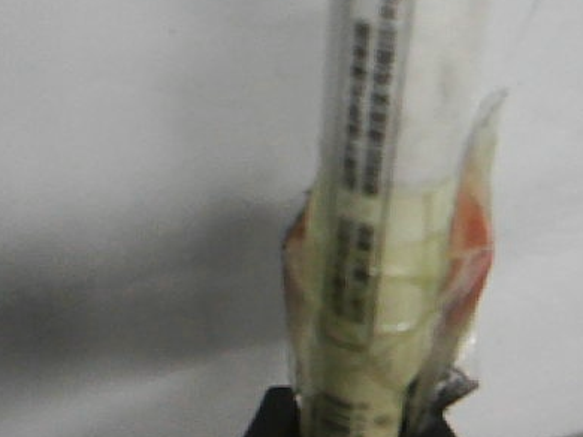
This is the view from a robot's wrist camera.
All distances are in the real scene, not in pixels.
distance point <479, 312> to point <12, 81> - 108 millimetres
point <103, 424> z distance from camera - 170 millimetres
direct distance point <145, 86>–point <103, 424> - 85 millimetres
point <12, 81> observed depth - 119 millimetres
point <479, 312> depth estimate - 168 millimetres
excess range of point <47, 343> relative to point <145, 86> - 29 millimetres
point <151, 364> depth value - 160 millimetres
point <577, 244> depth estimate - 161 millimetres
